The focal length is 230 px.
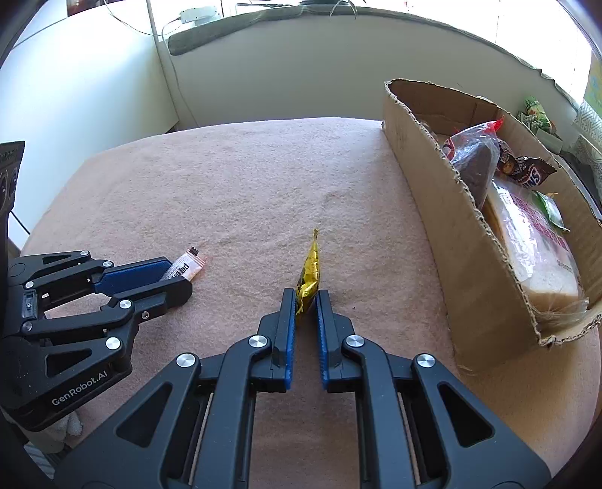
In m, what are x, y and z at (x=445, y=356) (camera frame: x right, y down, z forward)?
(0.077, 0.064, 0.095)

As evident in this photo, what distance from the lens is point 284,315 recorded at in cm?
9.5

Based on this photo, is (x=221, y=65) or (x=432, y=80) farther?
(x=221, y=65)

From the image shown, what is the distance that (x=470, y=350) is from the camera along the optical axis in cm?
8.0

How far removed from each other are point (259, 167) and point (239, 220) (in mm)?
65

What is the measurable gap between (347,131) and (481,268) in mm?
210

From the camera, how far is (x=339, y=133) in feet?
0.77

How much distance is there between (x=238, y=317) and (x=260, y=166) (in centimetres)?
14.1

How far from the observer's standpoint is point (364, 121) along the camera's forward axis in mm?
251

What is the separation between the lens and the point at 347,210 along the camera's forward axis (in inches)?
6.48

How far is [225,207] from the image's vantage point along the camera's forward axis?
0.18 metres

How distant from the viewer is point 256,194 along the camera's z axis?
0.18m

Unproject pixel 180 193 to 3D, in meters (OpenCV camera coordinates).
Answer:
(-0.117, -0.043, 0.198)

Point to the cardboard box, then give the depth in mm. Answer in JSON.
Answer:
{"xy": [444, 225], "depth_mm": 109}

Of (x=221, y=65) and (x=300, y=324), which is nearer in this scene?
(x=300, y=324)

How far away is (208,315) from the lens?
0.12m

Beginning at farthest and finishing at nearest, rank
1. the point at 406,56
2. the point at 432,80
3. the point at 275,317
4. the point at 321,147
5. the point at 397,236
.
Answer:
the point at 432,80
the point at 406,56
the point at 321,147
the point at 397,236
the point at 275,317

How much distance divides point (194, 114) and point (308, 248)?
0.74 m

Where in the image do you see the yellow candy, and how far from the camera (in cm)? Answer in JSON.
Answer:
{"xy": [307, 271], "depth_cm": 11.6}
